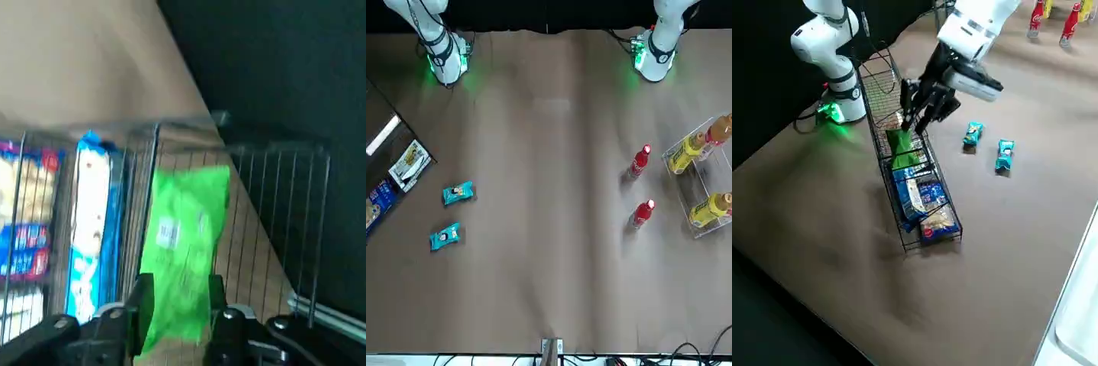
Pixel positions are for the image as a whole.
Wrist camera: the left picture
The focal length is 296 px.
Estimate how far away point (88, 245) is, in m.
0.331
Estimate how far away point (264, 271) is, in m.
0.852
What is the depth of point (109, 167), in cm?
33.7
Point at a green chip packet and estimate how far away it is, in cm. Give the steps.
Pixel: (184, 267)
Opposite edges: (168, 337), (193, 168)
Span in the image = √((193 − 168)² + (337 − 168)²) = 171 px
Real span ≈ 10.8 cm
Depth = focal length × real span / span in the image = 296 × 10.8 / 171 = 18.7 cm
